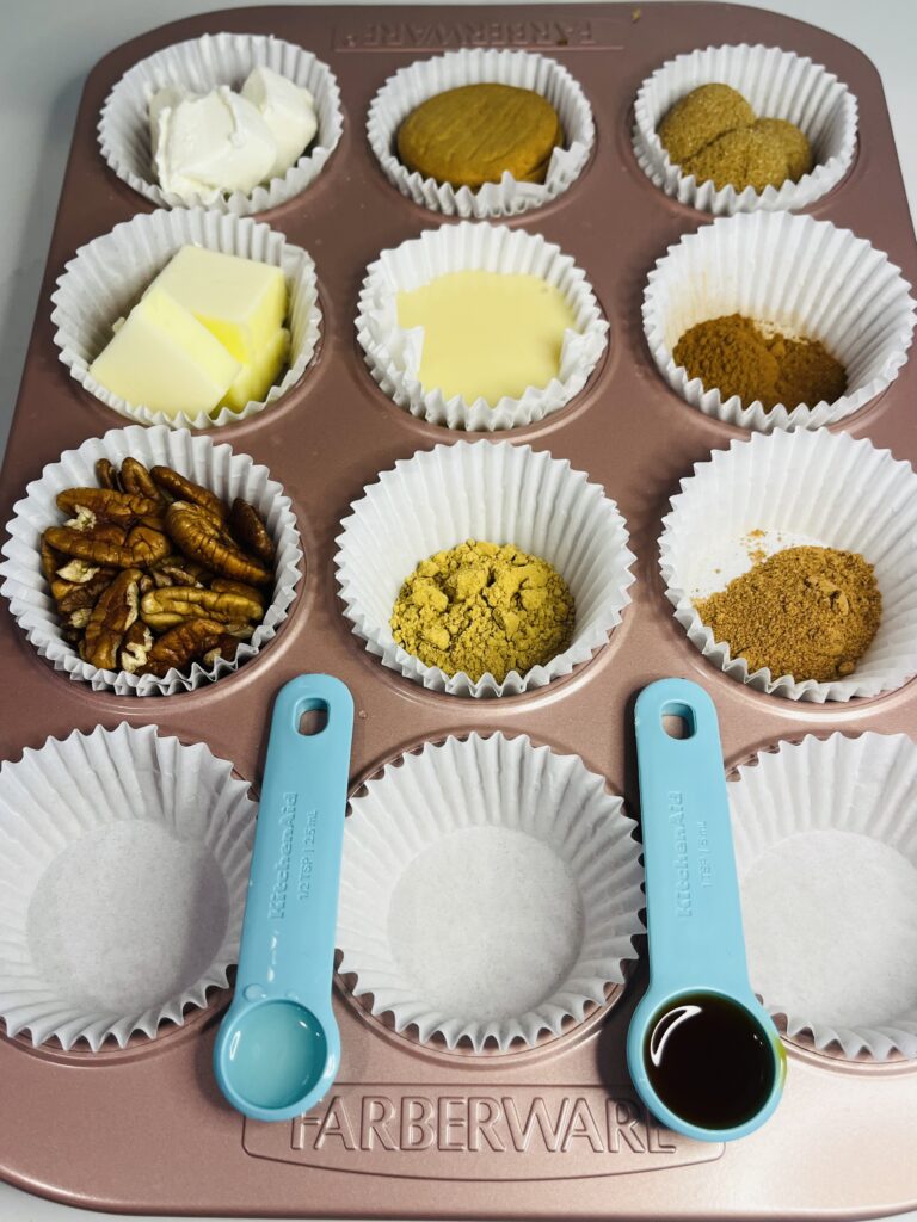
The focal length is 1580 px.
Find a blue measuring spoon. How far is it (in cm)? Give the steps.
Pixel: (694, 936)
Edges: (671, 679), (715, 1137)
Size in pixels = sqrt((715 - 671)^2 + (1137 - 679)^2) = 460 px
True size: about 10.0 cm
Distance from the camera = focal length * true size / size in pixels = 1580 * 10.0 / 460 = 34.3 cm
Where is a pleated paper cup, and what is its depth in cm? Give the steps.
Pixel: (487, 892)
Edges: (420, 1037), (551, 752)
Size in pixels = sqrt((551 - 420)^2 + (1037 - 752)^2) = 314 px
True size: about 7.4 cm
Distance from the camera = focal length * true size / size in pixels = 1580 * 7.4 / 314 = 37.2 cm
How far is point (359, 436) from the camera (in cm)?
42.1
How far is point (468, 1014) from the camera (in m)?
0.362
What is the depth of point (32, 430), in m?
0.422
